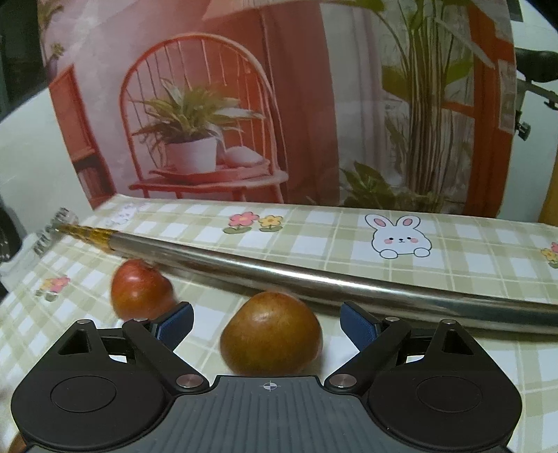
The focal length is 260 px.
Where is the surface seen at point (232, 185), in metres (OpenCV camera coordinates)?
(-0.085, -0.137, 0.608)

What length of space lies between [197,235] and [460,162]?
1.658ft

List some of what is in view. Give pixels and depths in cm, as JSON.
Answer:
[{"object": "redder fruit", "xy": [141, 291], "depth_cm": 20.5}, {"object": "brownish-orange fruit", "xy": [271, 332], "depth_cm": 14.4}]

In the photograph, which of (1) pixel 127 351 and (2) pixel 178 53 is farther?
(2) pixel 178 53

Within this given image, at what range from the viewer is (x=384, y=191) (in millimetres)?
505

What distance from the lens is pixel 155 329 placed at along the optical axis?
0.09 meters

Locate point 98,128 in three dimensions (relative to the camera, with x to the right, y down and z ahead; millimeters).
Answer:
(-491, -334, 586)

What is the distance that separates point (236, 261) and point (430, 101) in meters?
0.45

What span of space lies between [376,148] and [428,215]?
0.22 meters

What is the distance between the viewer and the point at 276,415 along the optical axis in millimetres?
47

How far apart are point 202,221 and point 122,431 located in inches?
14.05

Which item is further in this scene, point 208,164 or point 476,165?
point 208,164

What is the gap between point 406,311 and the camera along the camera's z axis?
0.579ft

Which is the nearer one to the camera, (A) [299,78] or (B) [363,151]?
(A) [299,78]

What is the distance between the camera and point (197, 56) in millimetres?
422

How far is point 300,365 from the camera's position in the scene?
0.15 meters

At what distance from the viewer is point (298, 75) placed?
41.2 cm

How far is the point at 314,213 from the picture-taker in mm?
347
